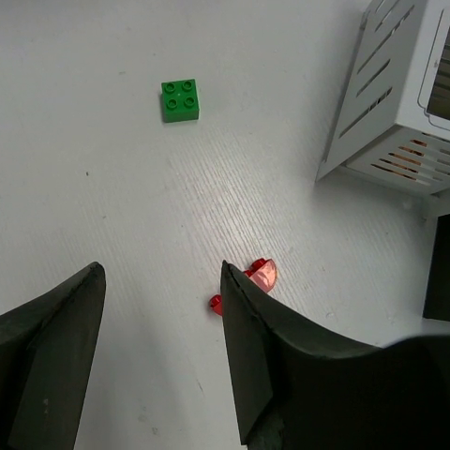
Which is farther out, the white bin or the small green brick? The small green brick
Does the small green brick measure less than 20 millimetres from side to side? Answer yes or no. No
